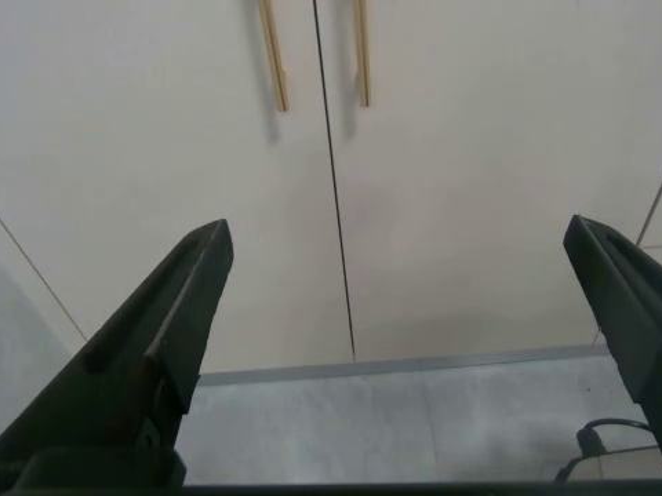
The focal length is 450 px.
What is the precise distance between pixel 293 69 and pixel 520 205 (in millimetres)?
320

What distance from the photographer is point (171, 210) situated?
554 mm

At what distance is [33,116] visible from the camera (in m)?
0.481

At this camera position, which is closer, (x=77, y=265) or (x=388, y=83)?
(x=388, y=83)

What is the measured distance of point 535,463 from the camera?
0.694m

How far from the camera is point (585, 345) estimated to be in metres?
0.742

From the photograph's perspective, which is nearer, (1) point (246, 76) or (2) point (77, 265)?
(1) point (246, 76)

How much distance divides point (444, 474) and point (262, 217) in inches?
19.72

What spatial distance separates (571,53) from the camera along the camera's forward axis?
0.436 m

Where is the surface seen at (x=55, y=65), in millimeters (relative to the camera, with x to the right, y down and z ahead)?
(-259, -173, 448)

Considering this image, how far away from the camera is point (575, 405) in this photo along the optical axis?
759 mm

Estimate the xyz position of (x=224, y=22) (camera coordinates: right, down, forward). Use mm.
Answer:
(-97, -206, 423)

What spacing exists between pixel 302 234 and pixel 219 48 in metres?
0.234

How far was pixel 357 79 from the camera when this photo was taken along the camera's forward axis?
0.455 metres

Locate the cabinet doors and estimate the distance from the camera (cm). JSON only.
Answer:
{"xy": [480, 166], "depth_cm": 51.8}

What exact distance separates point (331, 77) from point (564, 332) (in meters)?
0.564

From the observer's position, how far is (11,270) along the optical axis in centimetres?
61.3

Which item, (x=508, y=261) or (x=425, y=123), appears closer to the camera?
(x=425, y=123)
